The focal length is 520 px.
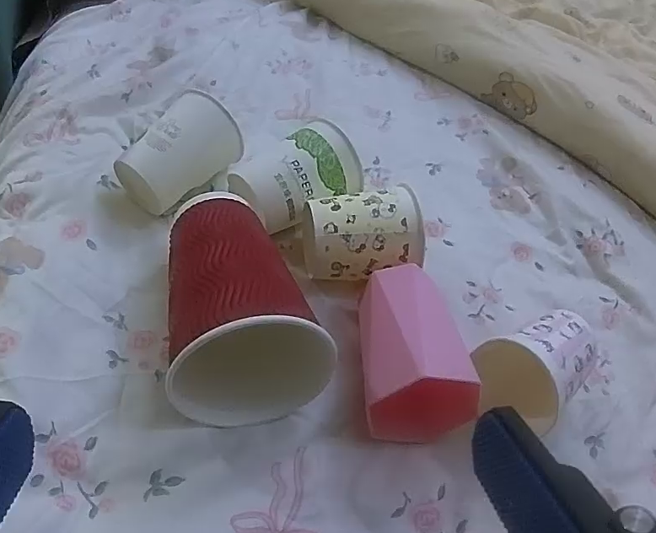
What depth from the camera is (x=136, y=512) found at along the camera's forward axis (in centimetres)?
23.2

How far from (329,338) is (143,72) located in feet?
1.267

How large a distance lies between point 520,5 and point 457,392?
0.746 metres

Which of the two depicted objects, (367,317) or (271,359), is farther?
(367,317)

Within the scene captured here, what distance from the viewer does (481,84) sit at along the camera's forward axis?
570mm

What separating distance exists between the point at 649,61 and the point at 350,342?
2.445ft

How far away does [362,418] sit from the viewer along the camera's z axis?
300mm

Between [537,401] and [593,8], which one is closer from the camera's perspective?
[537,401]

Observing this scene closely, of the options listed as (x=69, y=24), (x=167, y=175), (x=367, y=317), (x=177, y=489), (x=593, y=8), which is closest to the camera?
(x=177, y=489)

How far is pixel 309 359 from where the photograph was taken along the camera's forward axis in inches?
10.41

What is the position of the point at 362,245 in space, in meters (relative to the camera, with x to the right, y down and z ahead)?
(0.022, -0.013, 0.332)

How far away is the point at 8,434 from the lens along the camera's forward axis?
9.0cm

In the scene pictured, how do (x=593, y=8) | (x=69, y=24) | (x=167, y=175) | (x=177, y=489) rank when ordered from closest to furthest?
(x=177, y=489), (x=167, y=175), (x=69, y=24), (x=593, y=8)

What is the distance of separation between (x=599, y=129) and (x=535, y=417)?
0.367 m

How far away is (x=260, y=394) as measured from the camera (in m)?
0.275

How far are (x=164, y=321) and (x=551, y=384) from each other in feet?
0.770

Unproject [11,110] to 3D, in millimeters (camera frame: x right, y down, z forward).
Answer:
(-302, -153, 419)

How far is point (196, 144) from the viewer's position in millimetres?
359

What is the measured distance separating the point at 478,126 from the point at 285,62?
23.0 cm

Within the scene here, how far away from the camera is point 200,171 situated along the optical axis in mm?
369

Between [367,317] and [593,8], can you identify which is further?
[593,8]

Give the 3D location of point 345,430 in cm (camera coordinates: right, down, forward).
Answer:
(1.2, 9.5, 29.3)

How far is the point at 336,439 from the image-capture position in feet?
0.945
